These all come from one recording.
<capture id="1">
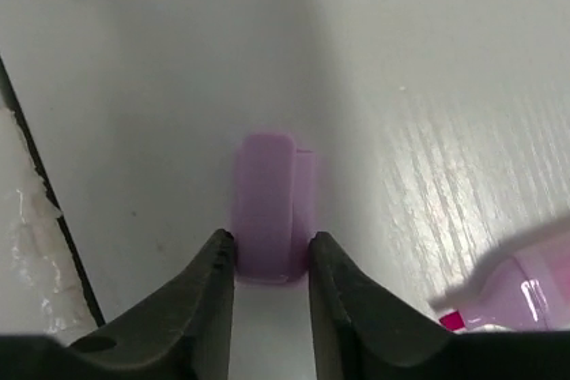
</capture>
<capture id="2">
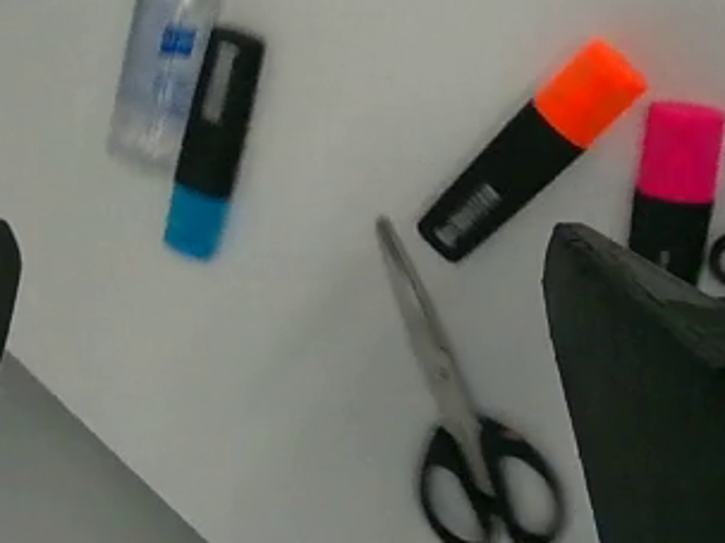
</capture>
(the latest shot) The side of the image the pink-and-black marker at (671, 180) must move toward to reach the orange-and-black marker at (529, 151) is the left.
